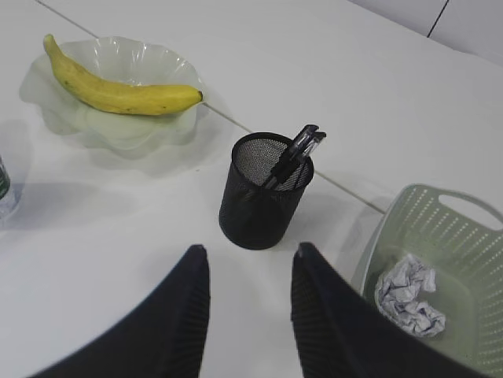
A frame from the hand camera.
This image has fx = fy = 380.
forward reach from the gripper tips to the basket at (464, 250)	9.8 inches
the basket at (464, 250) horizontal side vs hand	right
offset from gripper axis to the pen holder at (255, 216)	right: 0.4 inches, down: 4.8 inches
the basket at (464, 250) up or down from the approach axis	down
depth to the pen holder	14.9 inches
